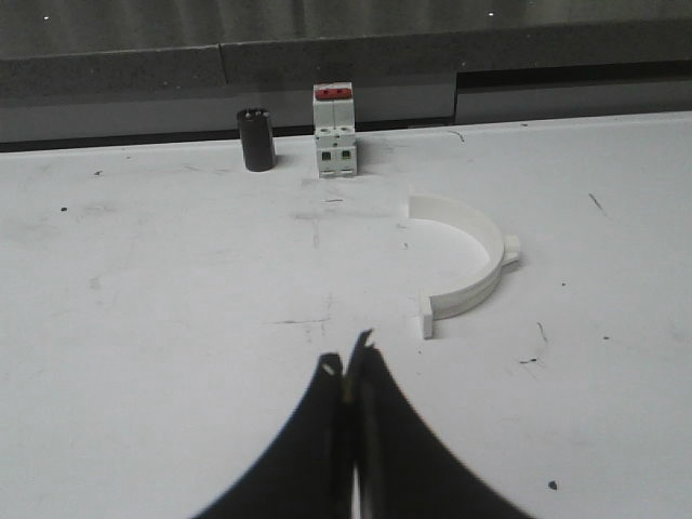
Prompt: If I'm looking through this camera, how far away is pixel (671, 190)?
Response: ~43.7 cm

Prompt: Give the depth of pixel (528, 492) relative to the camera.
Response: ~24.1 cm

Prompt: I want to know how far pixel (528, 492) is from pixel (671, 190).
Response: ~31.1 cm

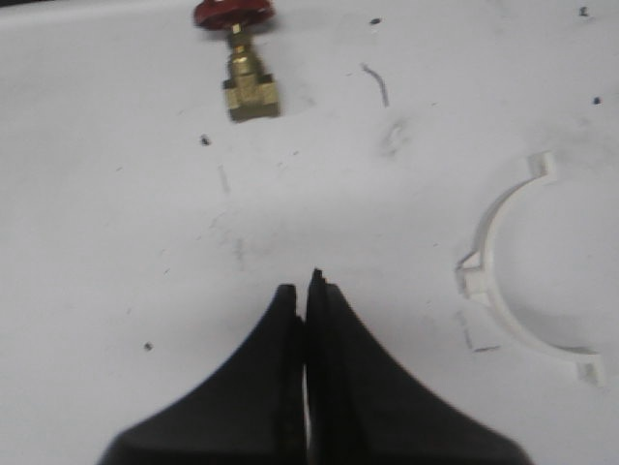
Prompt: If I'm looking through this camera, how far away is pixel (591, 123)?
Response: ~32.8 cm

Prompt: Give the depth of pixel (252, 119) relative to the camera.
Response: ~32.4 cm

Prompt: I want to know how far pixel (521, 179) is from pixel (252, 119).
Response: ~18.7 cm

